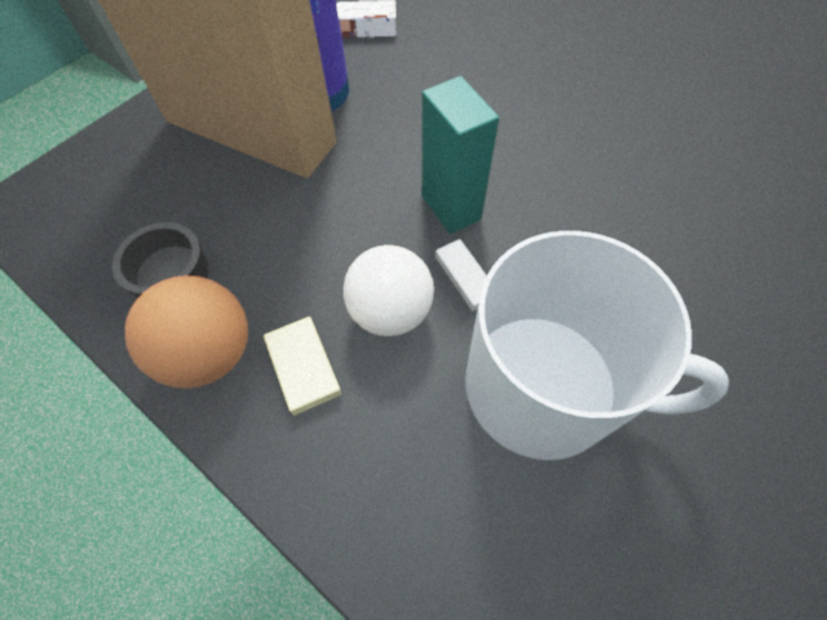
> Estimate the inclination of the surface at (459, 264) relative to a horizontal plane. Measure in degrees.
0 degrees
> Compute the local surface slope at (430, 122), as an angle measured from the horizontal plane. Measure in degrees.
90 degrees
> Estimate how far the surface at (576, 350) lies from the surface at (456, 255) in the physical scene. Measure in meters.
0.103 metres
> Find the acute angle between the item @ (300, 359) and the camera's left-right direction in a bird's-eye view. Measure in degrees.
65 degrees
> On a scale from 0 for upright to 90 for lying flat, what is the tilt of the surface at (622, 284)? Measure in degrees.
1 degree
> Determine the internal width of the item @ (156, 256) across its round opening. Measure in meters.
0.048 metres
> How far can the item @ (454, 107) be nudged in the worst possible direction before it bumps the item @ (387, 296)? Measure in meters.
0.049 metres
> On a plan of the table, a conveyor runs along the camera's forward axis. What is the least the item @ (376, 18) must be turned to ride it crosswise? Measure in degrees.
2 degrees
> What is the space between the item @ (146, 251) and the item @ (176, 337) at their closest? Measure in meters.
0.012 metres
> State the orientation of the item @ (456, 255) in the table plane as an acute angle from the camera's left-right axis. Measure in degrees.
61 degrees
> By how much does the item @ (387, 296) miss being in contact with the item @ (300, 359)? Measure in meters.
0.026 metres
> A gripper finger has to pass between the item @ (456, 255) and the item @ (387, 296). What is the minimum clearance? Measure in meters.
0.024 metres
